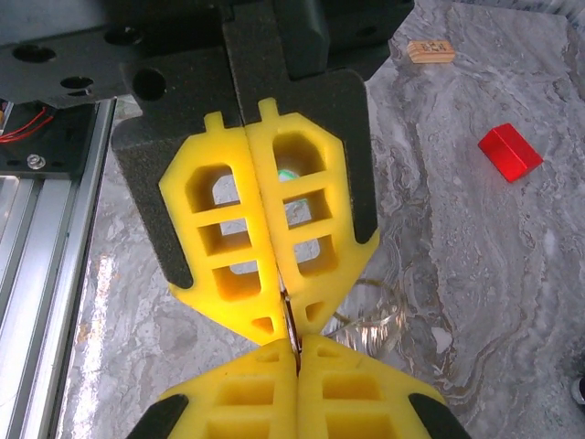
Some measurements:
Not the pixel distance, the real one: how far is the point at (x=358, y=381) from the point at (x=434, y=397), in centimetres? ~1.5 centimetres.
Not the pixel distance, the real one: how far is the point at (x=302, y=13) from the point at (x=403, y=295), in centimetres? ~29.1 centimetres.
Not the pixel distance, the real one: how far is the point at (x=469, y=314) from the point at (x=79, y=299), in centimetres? ~32.9 centimetres.
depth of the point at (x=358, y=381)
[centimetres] ~7.1 centimetres.
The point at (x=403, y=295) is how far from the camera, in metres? ~0.319 metres.
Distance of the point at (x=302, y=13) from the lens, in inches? ~2.6 inches.
